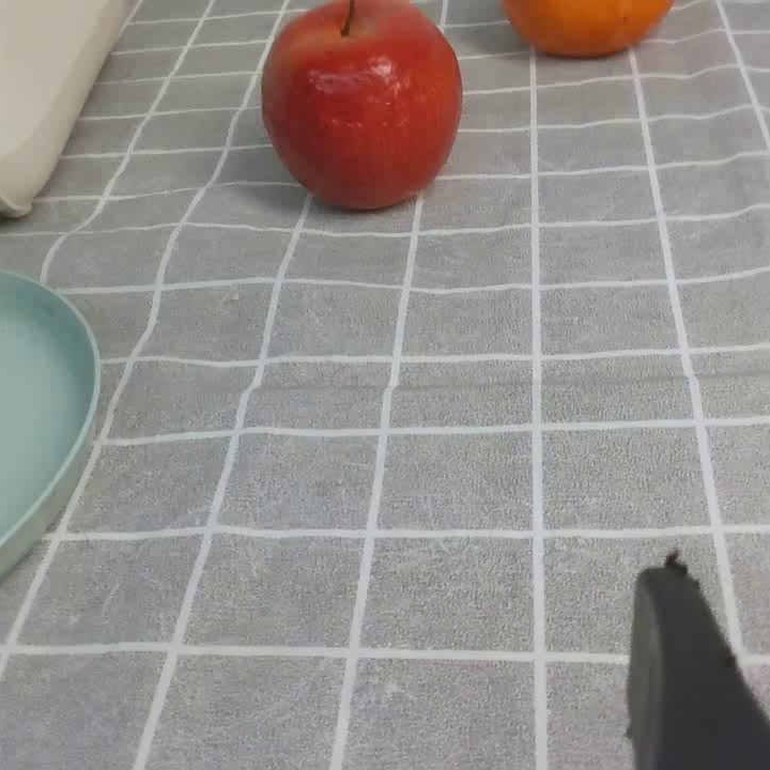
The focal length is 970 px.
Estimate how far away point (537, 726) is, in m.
0.230
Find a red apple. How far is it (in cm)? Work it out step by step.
Location: (363, 71)
Edge pixels: (262, 104), (461, 104)
Apparent span = 461 - 262 = 199 px
Real span: about 7.7 cm
Depth = focal length * real span / apparent span = 970 * 7.7 / 199 = 37.5 cm
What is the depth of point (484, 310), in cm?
34.5
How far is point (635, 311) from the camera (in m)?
0.335
